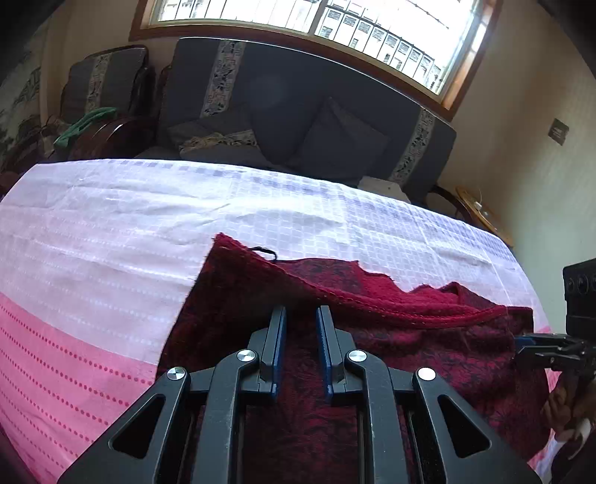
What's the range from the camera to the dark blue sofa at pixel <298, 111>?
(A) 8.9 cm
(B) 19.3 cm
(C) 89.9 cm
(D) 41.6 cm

C

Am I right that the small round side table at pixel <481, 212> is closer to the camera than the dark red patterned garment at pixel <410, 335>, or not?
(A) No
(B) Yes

A

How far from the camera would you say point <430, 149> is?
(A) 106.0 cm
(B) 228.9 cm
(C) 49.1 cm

A

